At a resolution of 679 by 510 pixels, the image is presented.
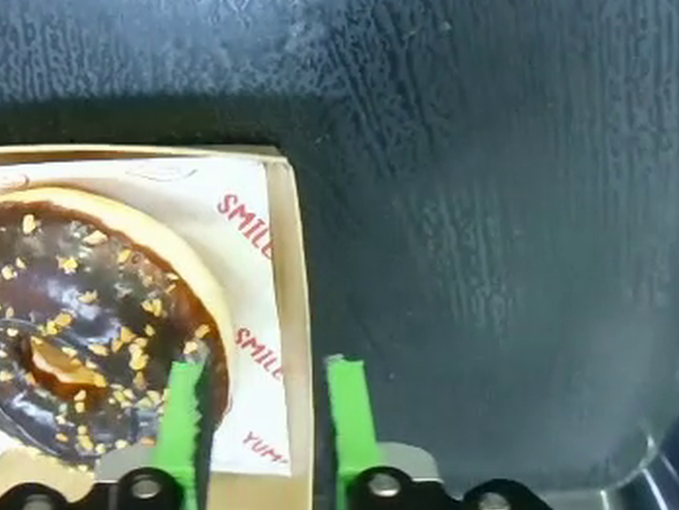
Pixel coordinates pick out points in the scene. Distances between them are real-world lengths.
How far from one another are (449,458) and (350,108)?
13.0 centimetres

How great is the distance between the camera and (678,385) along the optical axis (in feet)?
0.73

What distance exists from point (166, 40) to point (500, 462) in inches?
6.98

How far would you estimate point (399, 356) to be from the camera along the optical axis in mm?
216

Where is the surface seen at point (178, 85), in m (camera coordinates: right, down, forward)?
(-0.041, -0.043, 0.173)

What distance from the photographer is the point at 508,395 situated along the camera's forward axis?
0.735 ft

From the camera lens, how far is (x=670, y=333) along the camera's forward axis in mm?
210

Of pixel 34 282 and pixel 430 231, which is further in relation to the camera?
pixel 430 231

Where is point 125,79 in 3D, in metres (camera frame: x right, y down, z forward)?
(-0.054, -0.045, 0.172)

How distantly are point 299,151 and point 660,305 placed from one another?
12.1cm

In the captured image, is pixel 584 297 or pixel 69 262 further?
pixel 584 297

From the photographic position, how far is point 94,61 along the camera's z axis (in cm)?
17.0

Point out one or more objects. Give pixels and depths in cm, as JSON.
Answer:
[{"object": "filled box", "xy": [285, 243], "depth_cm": 16.7}, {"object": "chocolate donut", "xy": [73, 321], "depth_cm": 16.2}]

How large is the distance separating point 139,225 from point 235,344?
0.135 feet

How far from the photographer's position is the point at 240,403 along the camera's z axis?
0.19 m

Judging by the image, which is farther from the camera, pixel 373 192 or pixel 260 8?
pixel 373 192

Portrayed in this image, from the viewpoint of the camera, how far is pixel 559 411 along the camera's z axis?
0.23m

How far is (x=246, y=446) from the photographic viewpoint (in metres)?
0.20
